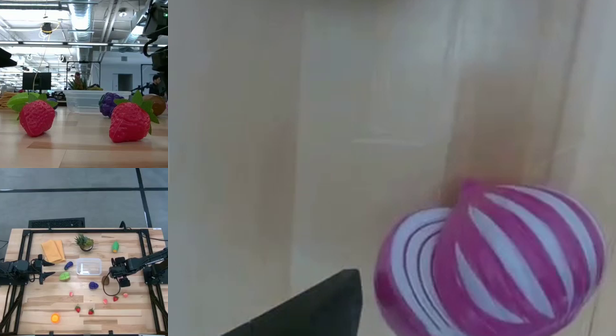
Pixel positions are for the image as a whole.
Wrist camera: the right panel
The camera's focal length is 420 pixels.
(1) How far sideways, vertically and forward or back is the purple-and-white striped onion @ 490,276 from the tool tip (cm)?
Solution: Left: 0.2 centimetres / up: 0.6 centimetres / back: 0.7 centimetres
